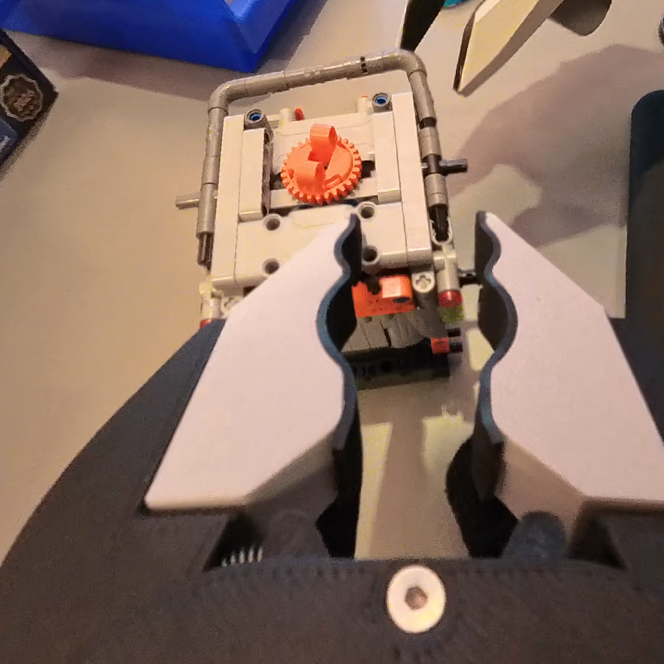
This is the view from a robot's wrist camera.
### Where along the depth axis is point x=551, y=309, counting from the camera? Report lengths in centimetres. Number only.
8.9

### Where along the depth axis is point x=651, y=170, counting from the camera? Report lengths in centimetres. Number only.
22.1

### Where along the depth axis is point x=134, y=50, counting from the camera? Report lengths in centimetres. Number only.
36.7

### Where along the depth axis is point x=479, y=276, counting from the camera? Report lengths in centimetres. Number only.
12.7

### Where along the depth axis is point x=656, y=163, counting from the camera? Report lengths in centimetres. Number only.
22.1

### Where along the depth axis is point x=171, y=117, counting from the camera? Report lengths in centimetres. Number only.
34.1

